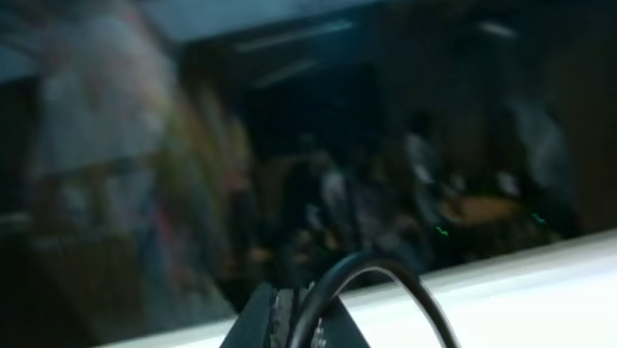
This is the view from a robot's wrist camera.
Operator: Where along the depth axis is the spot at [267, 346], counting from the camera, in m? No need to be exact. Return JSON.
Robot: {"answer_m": 0.07}
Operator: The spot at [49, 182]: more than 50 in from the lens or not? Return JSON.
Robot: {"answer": false}
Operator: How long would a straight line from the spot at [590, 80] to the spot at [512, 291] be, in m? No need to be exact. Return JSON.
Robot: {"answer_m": 0.33}
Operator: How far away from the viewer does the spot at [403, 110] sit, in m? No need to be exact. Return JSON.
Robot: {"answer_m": 0.57}
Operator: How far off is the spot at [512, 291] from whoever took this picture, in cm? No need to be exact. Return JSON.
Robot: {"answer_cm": 58}
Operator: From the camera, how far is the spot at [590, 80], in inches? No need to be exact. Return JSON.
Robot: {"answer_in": 23}
